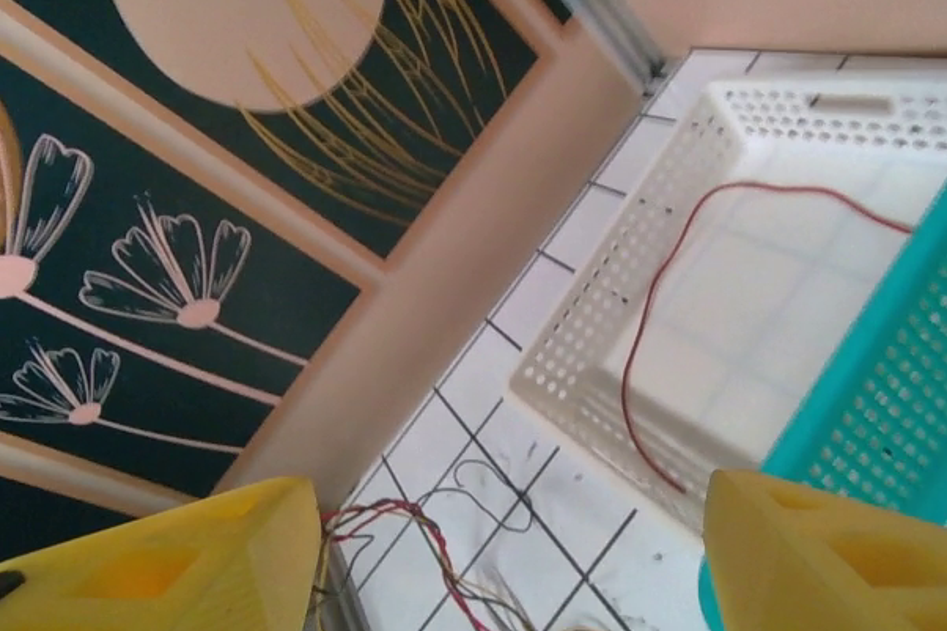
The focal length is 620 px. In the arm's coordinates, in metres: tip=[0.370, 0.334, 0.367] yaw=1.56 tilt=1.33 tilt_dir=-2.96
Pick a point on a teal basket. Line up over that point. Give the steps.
Teal basket: pixel (872, 436)
Spot straight below the gripper: below the picture
Offset right in the picture ≈ 0.025 m
Offset up in the picture ≈ 0.133 m
Picture right, in the arm's axes = (cos(yaw), sin(yaw)) = (cos(1.56), sin(1.56)) = (0.011, 1.000)
Picture up, in the arm's axes = (-sin(yaw), cos(yaw)) = (-1.000, 0.011)
Move = offset right × picture right + offset up × picture up = 0.025 × (0.011, 1.000) + 0.133 × (-1.000, 0.011) = (-0.133, 0.026) m
New position = tip + move = (0.370, 0.334) + (-0.133, 0.026) = (0.237, 0.360) m
Length of the move = √((-0.133)² + 0.026²) = 0.136 m
Lined up before moving (within 0.02 m)? 0.136 ≥ 0.02, so no
